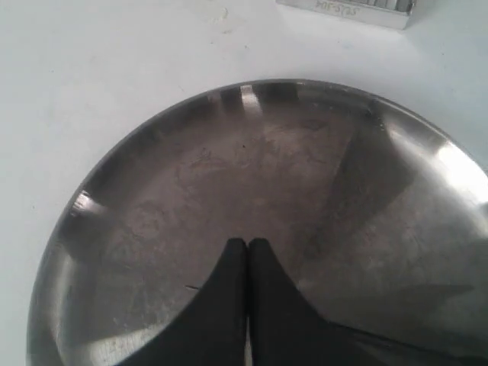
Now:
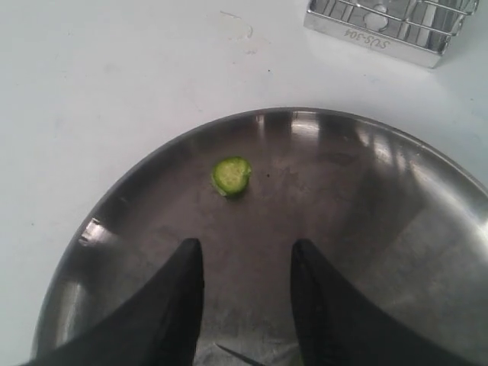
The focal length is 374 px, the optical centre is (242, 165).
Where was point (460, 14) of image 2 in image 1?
out of view
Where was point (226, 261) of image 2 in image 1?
[205, 227]
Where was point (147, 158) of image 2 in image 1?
[128, 137]
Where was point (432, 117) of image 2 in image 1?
[403, 77]
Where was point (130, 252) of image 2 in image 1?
[116, 224]
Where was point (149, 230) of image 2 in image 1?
[133, 204]
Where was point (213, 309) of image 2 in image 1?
[195, 270]
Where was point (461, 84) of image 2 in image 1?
[432, 42]
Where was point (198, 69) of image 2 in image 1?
[176, 53]
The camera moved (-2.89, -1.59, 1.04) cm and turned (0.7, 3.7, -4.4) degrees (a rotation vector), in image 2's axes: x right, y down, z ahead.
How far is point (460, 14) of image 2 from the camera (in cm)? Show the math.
Match in image 1: out of view, so can't triangulate
Estimated depth ≈ 24.6 cm
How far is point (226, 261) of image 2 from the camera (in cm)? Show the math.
Match in image 1: (205, 227)
Lens distortion: small
Without the rotation = (205, 227) rotated by (-0.7, -3.7, 4.4) degrees = (175, 228)
Shift in x = 175 − 226 = -51 px
Pixels from centre = 175 − 242 = -67 px
Depth = (focal length × move right − pixels from centre × move ahead) / shift = (374 × (-2.89) − (-67) × 1.04) / (-51) = (-1080.86 − (-69.68)) / (-51) = -1011.18 / (-51) = 19.8 cm
